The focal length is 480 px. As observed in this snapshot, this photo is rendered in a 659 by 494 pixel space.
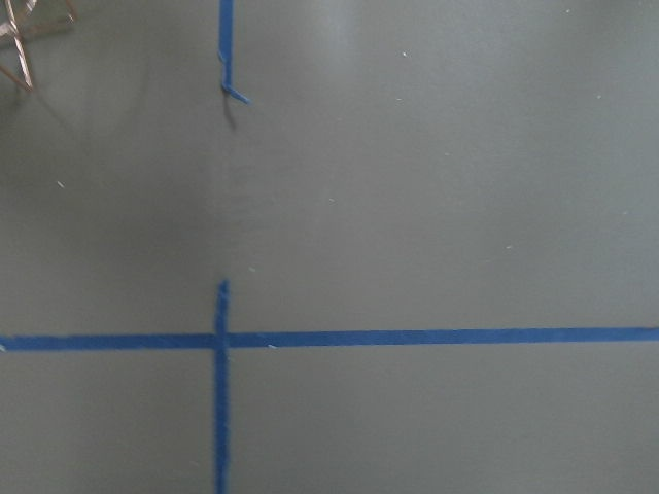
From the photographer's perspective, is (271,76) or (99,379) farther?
(271,76)

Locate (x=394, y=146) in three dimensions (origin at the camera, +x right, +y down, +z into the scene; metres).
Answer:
(0.047, -0.075, 0.349)

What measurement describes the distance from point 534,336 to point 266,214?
0.675 ft

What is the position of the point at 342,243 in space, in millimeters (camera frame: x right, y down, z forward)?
(9, -5, 334)

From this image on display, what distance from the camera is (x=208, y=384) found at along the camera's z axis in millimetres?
311

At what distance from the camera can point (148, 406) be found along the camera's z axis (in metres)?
0.306

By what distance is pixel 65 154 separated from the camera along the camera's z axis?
32.8 cm

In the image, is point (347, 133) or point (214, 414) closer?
point (214, 414)

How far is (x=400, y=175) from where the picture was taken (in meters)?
0.346

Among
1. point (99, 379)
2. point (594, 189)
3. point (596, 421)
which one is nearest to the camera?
point (99, 379)

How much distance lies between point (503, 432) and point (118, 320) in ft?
0.872

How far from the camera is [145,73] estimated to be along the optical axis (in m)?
0.342

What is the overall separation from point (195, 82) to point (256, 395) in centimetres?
22.3

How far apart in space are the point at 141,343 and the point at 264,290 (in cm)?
8.6

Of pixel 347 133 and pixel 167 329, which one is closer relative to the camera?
pixel 167 329

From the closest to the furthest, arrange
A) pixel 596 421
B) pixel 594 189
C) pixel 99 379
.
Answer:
pixel 99 379, pixel 596 421, pixel 594 189

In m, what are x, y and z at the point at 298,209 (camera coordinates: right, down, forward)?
(-0.022, -0.028, 0.336)

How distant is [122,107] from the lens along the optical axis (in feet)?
1.103

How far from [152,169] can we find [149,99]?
52mm

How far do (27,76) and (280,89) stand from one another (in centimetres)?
17.6

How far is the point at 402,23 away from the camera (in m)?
0.366

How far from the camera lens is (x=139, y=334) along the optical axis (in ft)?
1.026

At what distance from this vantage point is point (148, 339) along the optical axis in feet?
1.026
